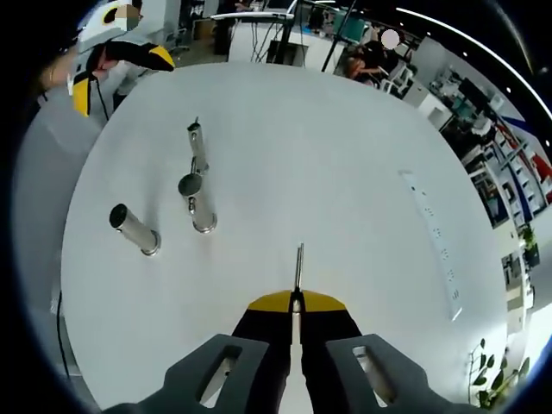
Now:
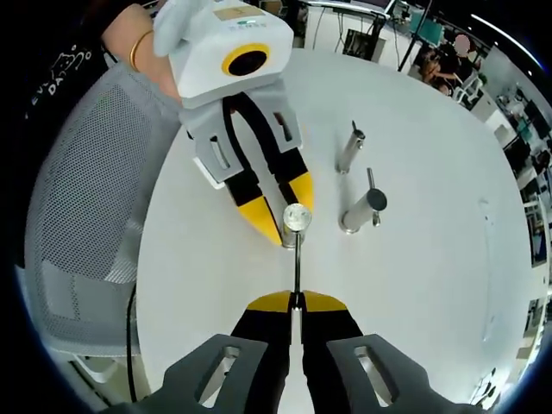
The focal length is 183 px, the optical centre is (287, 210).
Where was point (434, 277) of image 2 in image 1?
[339, 266]
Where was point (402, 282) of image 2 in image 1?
[286, 278]
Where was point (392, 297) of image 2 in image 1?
hidden
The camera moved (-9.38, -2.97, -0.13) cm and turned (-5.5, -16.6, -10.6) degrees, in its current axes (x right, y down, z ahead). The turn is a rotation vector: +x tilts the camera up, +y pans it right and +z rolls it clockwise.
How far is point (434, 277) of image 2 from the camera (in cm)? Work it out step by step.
Same point in image 1: (339, 266)
Lens distortion: too large to triangulate
Depth by eye ≈ 16.6 cm
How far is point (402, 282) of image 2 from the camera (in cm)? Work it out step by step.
Same point in image 1: (286, 278)
Lens distortion: too large to triangulate
Depth by eye ≈ 16.5 cm
